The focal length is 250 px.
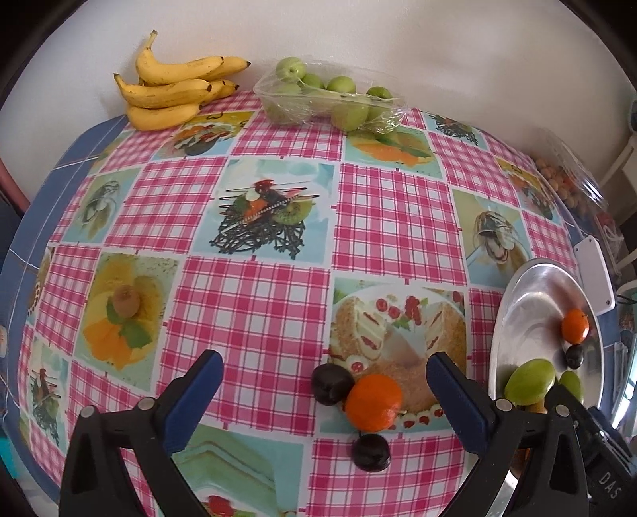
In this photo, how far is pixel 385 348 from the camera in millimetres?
171

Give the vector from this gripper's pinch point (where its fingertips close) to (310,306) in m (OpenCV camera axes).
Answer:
(-0.009, -0.016, 0.049)

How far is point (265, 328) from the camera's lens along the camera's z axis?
172mm

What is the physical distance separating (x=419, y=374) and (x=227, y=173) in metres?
0.26

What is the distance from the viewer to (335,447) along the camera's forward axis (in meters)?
0.14

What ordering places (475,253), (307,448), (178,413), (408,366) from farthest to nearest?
(475,253), (408,366), (307,448), (178,413)

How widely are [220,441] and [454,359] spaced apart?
7.47 inches

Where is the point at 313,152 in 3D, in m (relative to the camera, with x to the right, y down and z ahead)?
(-0.011, -0.141, 0.244)

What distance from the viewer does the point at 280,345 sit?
6.63 inches

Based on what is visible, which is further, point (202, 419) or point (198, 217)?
point (198, 217)

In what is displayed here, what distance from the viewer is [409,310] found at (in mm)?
183

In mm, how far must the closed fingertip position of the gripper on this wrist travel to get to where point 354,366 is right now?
50

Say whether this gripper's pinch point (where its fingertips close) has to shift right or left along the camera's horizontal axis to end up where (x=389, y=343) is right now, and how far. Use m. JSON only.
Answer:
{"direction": "right", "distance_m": 0.050}

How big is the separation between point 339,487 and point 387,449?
0.05 metres

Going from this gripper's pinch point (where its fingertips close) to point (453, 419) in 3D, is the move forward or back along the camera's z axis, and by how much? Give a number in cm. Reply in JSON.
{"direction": "back", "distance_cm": 5.4}

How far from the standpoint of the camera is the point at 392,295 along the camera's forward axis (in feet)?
0.61

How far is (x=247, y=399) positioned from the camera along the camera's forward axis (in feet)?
0.49

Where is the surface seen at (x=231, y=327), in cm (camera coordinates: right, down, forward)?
(-6.7, 3.5, 17.0)

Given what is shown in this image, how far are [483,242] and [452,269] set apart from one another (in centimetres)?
5.9

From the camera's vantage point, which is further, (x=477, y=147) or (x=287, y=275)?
(x=477, y=147)

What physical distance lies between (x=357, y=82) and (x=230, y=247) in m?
0.31

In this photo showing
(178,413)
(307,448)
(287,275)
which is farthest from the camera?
(287,275)

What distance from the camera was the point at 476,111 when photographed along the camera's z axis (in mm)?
296

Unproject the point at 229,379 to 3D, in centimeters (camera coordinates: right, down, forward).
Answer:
(-6.6, 7.1, 15.5)

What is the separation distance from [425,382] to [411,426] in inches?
1.42

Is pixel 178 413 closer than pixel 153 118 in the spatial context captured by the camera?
Yes

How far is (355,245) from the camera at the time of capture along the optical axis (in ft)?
0.67
